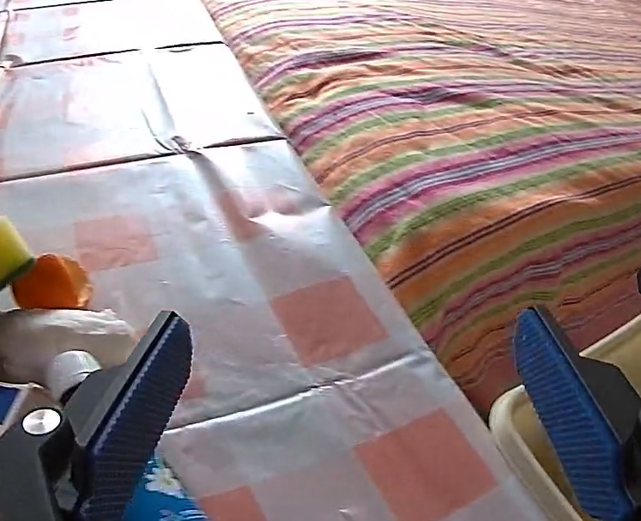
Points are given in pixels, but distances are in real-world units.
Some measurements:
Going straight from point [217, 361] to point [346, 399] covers 0.074 metres.
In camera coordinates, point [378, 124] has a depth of 0.504 metres.
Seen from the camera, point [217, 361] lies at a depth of 0.290 metres.
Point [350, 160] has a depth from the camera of 0.472 metres.
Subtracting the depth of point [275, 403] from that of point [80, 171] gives 0.125 metres.
